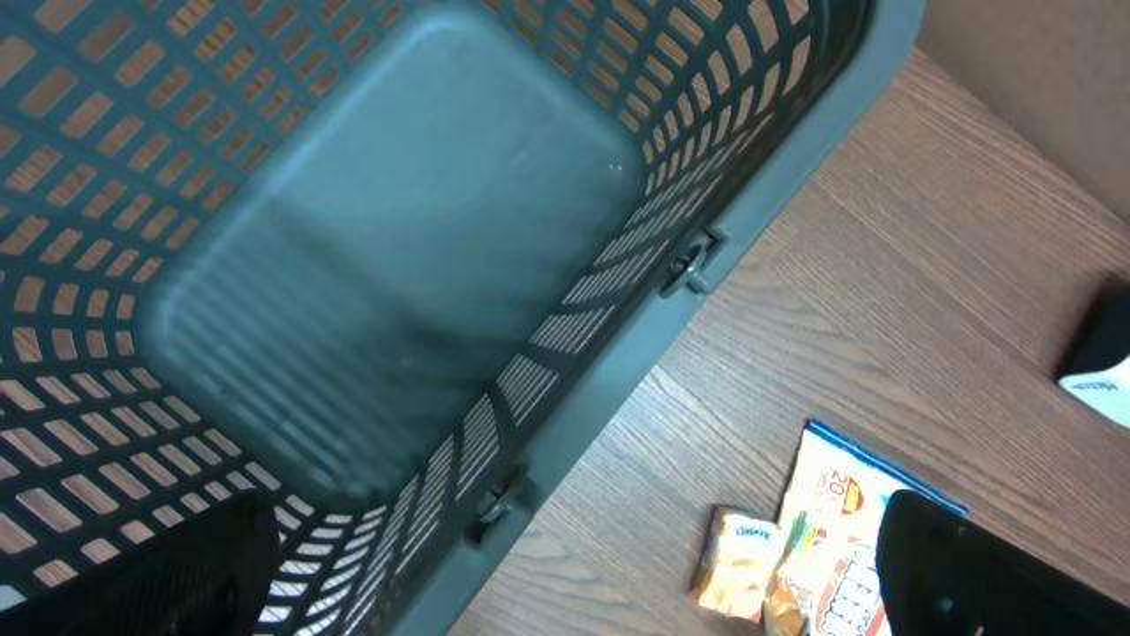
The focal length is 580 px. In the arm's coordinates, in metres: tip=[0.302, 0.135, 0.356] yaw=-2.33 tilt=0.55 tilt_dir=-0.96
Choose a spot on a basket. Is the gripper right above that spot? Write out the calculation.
Basket: at (382, 218)
Spot straight below the gripper: (530, 449)
Error right in the image ≈ -0.101 m
Error up in the image ≈ 0.140 m
Image right, in the arm's axes = (cos(yaw), sin(yaw)) = (cos(-2.33), sin(-2.33)) = (-0.688, -0.725)
Image up, in the arm's axes = (-sin(yaw), cos(yaw)) = (0.725, -0.688)
Move = error right · image right + error up · image up = -0.101 · (-0.688, -0.725) + 0.140 · (0.725, -0.688) = (0.171, -0.023) m
Target = tip + move = (0.302, 0.135) + (0.171, -0.023) = (0.473, 0.112) m
Distance to move = √(0.171² + (-0.023)²) = 0.173 m
Lined up (within 0.02 m)? 0.173 ≥ 0.02, so no
